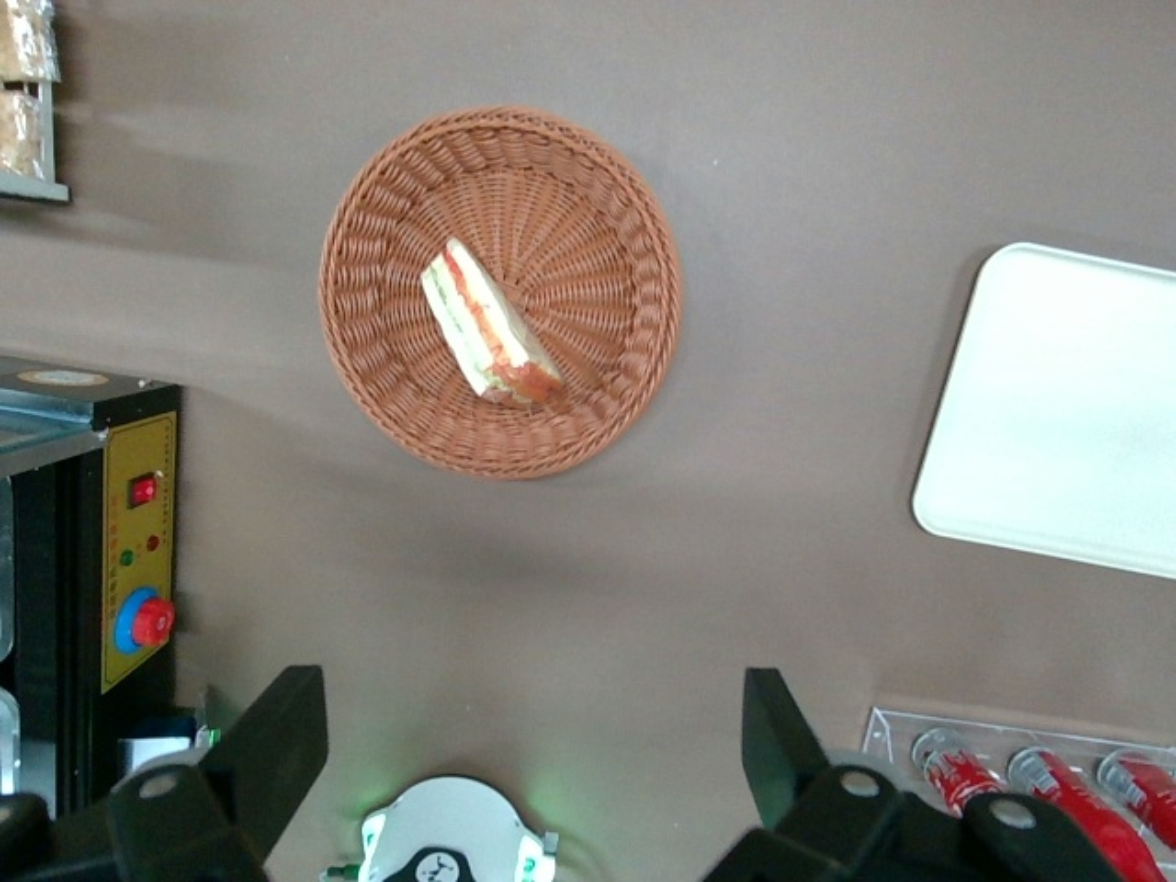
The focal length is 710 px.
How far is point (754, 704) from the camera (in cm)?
13.5
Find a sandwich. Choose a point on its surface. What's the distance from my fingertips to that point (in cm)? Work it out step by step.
Where the fingertips would meet: at (540, 679), depth: about 16.3 cm
Sandwich: at (489, 324), depth: about 53.0 cm
Ahead = object depth - fingertip depth = 53.0 - 16.3 = 36.7 cm
Right of the fingertips: about -6.5 cm
Down from the fingertips: about -14.6 cm
Straight-line distance = sqrt(ahead^2 + right^2 + down^2) = sqrt(36.7^2 + (-6.5)^2 + (-14.6)^2) = 40.0 cm
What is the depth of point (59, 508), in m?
0.525
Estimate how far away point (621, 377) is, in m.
0.611
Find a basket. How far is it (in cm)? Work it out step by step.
Pixel: (386, 179)
Opposite edges: (499, 107), (499, 478)
Span in pixels = 478 - 107 = 371 px
True span: about 29.2 cm
Depth = focal length * true span / span in pixels = 710 * 29.2 / 371 = 55.9 cm
